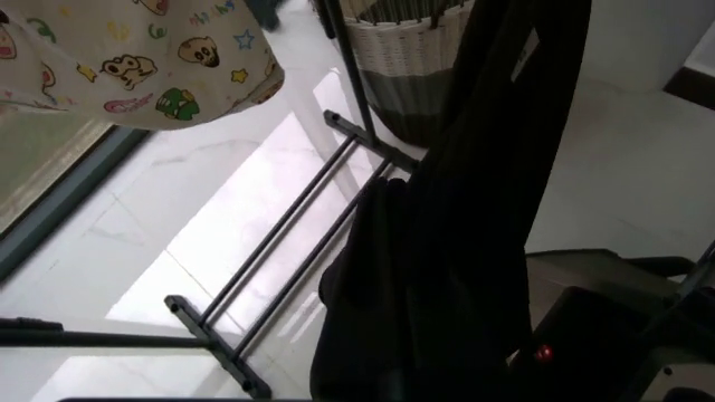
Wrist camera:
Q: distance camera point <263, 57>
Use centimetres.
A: 46.1
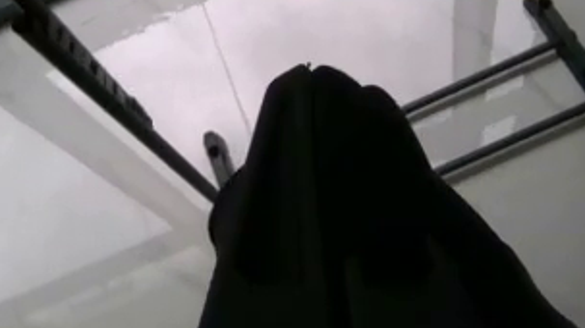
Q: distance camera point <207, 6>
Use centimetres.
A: 144.6
